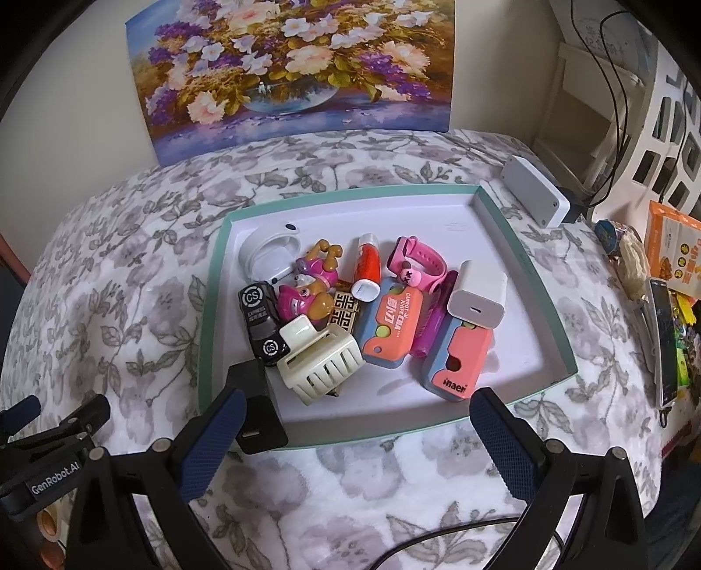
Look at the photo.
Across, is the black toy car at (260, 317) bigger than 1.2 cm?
yes

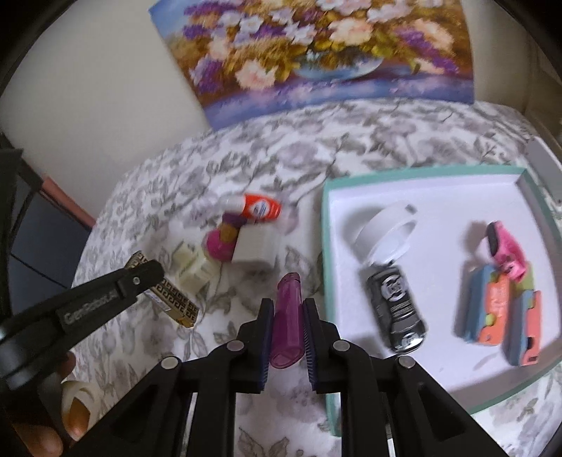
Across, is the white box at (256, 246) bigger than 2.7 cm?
yes

